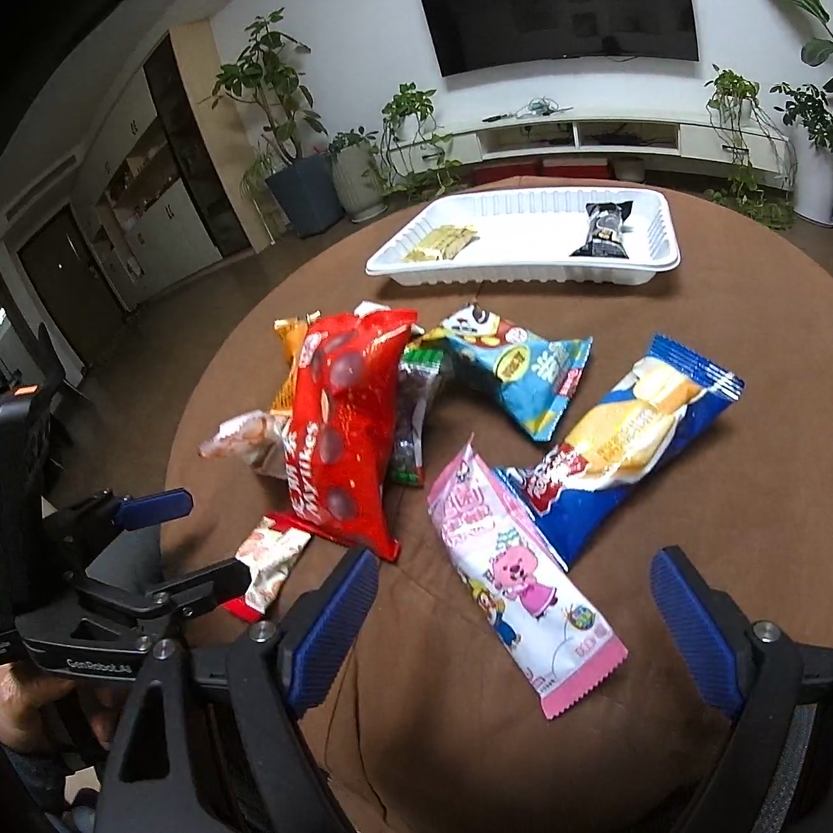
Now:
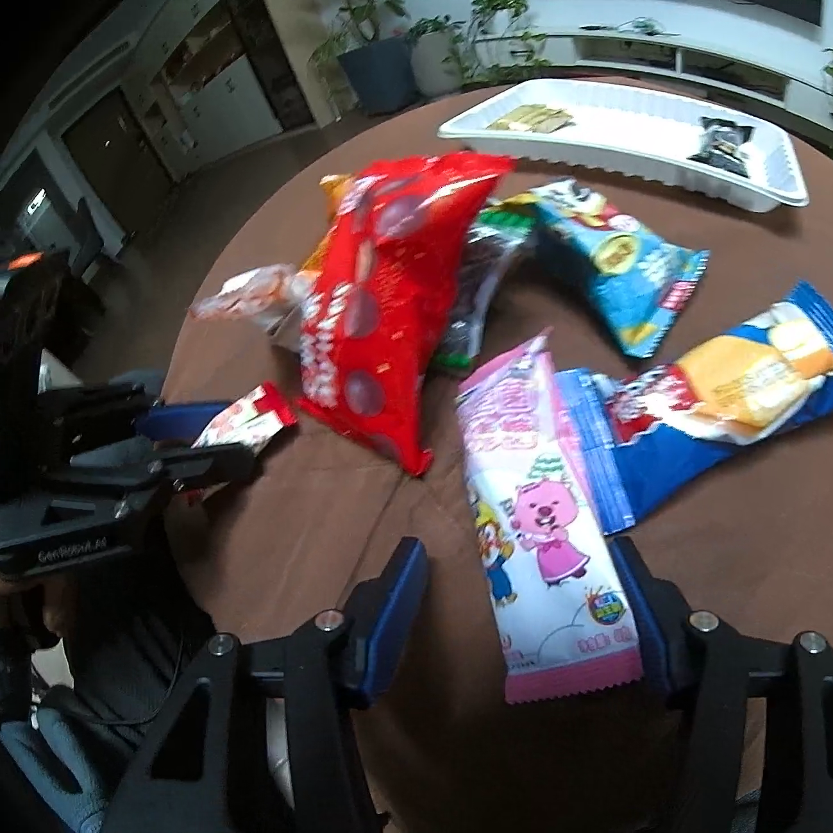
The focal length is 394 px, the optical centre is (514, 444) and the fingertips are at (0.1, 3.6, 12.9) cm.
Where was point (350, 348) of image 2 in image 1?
[327, 472]
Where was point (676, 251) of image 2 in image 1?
[563, 346]
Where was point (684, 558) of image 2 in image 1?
[611, 582]
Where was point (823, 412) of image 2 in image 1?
[696, 431]
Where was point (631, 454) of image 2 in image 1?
[549, 519]
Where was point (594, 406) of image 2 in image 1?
[514, 492]
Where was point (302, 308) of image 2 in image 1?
[284, 444]
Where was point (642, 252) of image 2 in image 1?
[533, 356]
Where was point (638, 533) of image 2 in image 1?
[574, 574]
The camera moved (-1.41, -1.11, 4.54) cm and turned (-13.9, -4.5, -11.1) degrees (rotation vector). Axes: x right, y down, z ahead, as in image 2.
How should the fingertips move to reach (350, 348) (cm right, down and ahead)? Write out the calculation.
Match in image 1: (327, 472)
Lens distortion: too large to triangulate
Depth by eye ≈ 12.4 cm
Right of the camera ≈ -5.6 cm
Down from the camera ≈ -3.3 cm
From the fingertips = (right, down, depth) − fingertips = (-5.6, -3.3, 12.4) − (0.1, 3.6, 12.9) = (-5.7, -6.9, -0.5) cm
Between the fingers? no
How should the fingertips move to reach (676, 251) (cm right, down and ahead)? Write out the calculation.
Match in image 1: (563, 346)
Lens distortion: too large to triangulate
Depth by eye ≈ 15.9 cm
Right of the camera ≈ 7.7 cm
Down from the camera ≈ -9.1 cm
From the fingertips = (right, down, depth) − fingertips = (7.7, -9.1, 15.9) − (0.1, 3.6, 12.9) = (7.6, -12.7, 3.0) cm
Between the fingers? no
